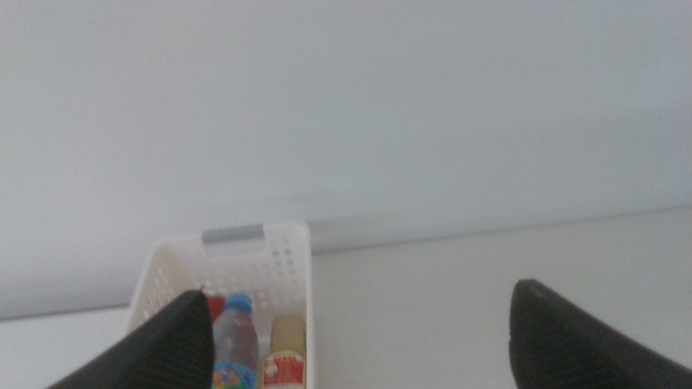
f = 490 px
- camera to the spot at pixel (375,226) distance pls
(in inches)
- 27.8 in
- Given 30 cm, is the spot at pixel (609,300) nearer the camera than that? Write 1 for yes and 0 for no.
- 0
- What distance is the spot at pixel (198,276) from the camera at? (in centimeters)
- 58.7 cm
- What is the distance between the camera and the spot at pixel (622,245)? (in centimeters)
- 69.1 cm
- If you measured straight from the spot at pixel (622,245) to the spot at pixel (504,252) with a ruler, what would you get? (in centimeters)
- 16.4 cm
